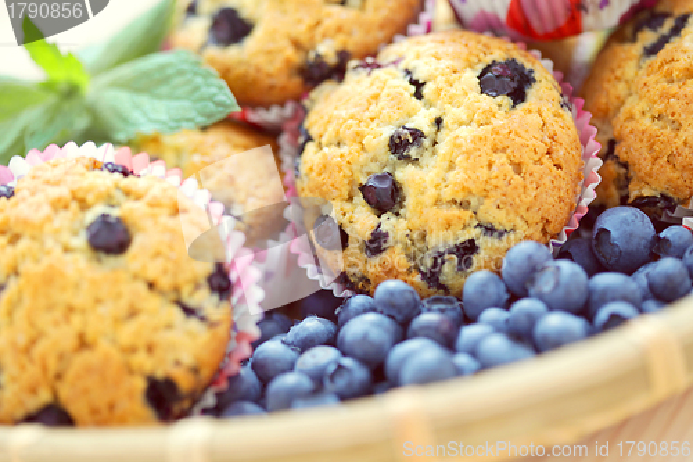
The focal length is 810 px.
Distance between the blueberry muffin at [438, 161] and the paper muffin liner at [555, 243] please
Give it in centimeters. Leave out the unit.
3.2
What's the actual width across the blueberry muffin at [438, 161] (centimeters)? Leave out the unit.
6.2
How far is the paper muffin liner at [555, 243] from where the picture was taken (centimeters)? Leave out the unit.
17.8
